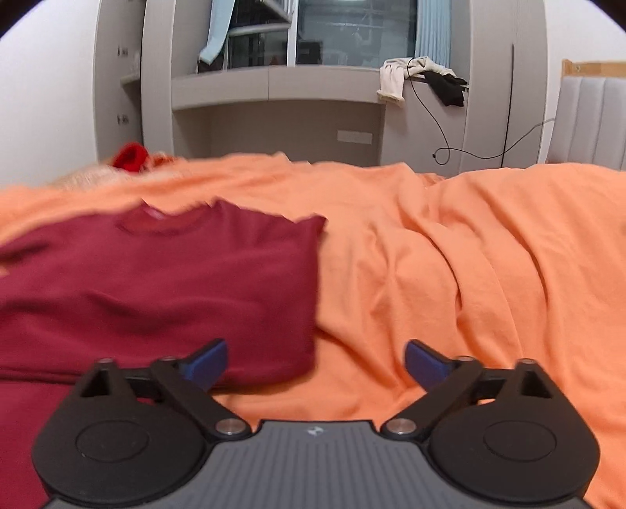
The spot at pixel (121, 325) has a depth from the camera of 167 mm.
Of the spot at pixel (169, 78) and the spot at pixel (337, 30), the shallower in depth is the spot at pixel (169, 78).
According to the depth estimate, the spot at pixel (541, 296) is 169 mm from the camera.
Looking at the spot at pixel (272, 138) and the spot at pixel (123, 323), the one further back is the spot at pixel (272, 138).
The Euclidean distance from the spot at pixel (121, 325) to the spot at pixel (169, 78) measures 1895 mm.
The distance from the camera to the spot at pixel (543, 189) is 247 mm.
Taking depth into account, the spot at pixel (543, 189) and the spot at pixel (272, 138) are 2026 mm apart.
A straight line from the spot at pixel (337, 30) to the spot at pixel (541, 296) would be 2487 mm long.
